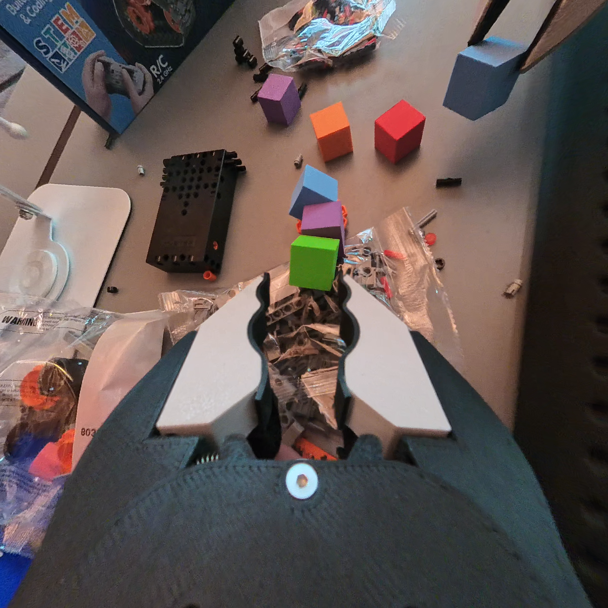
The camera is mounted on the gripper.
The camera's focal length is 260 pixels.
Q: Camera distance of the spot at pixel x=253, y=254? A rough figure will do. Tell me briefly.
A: Close to 22cm.
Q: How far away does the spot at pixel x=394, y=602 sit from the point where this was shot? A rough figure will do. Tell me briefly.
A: The spot at pixel x=394, y=602 sits about 4cm away.
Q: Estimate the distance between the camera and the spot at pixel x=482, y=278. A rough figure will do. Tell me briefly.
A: Close to 17cm.
